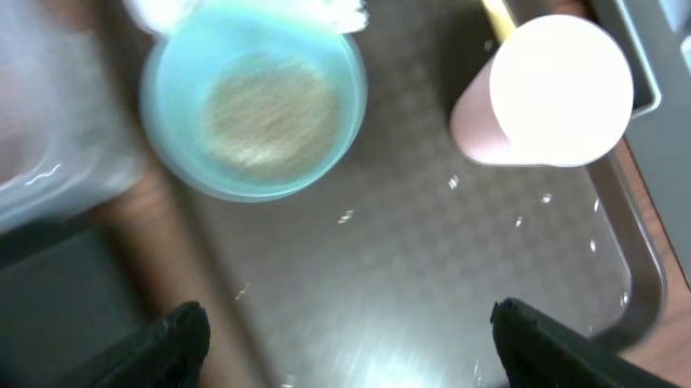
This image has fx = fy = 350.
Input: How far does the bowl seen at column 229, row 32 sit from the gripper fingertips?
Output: 19.1 cm
